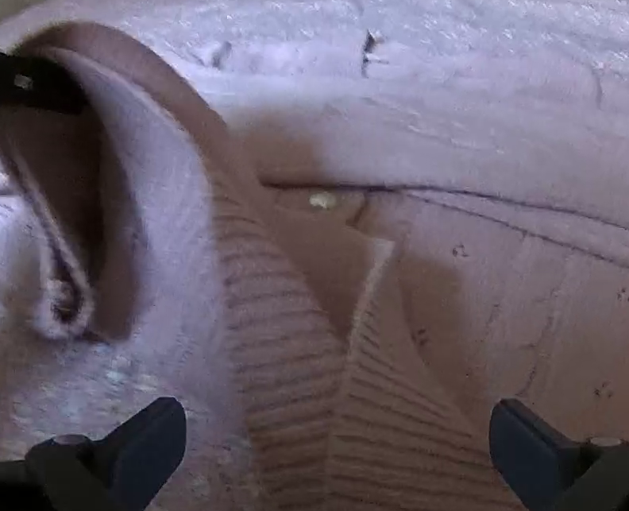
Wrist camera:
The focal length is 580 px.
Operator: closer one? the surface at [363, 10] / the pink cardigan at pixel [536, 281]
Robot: The pink cardigan at pixel [536, 281]
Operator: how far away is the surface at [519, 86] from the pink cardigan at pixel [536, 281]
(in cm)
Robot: 20.0 cm
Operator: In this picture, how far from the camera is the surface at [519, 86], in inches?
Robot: 15.0 in
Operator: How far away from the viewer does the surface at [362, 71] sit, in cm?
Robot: 42.2 cm
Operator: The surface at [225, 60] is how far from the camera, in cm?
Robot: 47.1 cm
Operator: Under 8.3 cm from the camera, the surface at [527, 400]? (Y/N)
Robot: N
